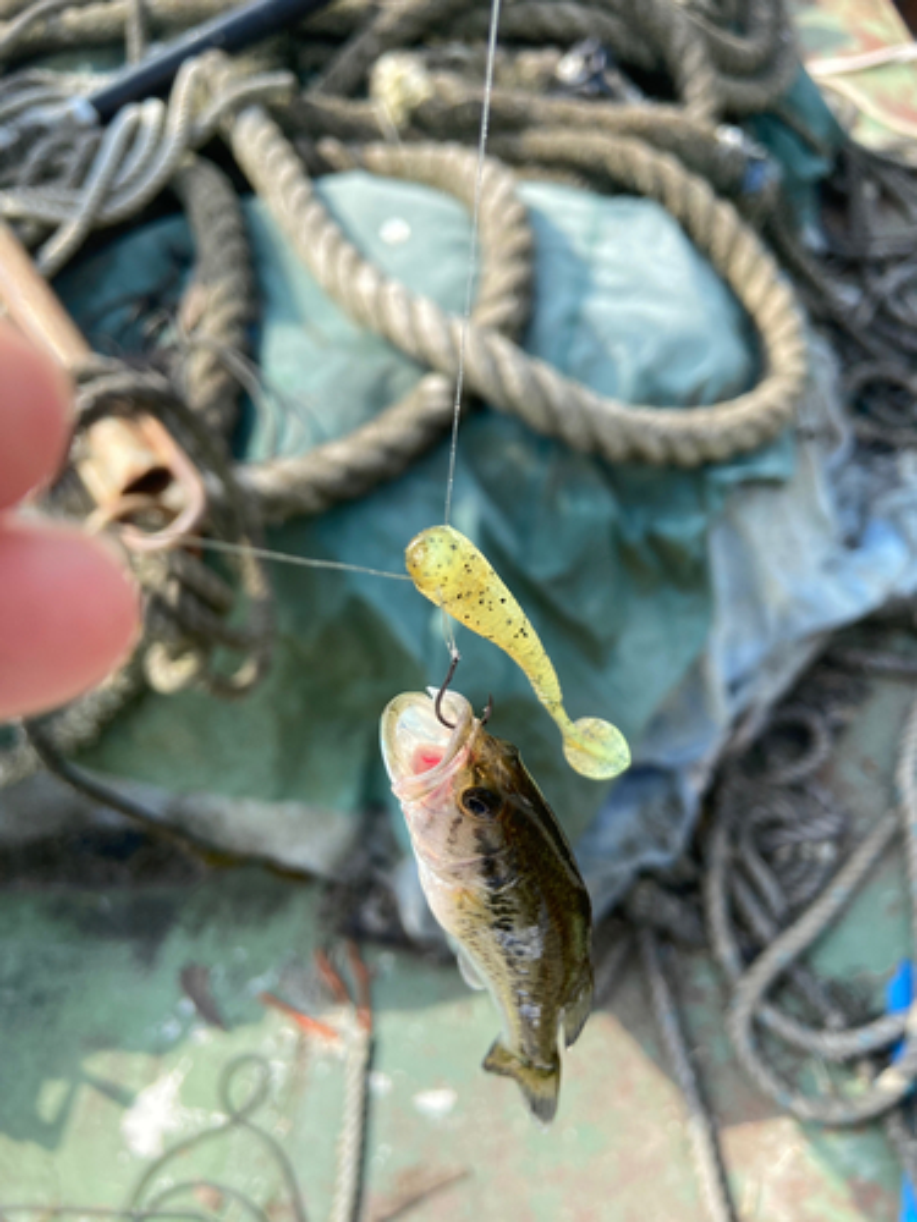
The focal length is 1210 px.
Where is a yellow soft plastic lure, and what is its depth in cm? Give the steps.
Pixel: (512, 634)
Edges: (421, 531), (617, 773)
Span in the image = sqrt((617 - 421)**2 + (773 - 531)**2) = 311 px
Actual span ~ 5.8 cm
Depth = focal length * actual span / span in the image = 1210 * 5.8 / 311 = 22.6 cm
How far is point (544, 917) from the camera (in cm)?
26.1
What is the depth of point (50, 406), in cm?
23.1
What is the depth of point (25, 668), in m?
0.227
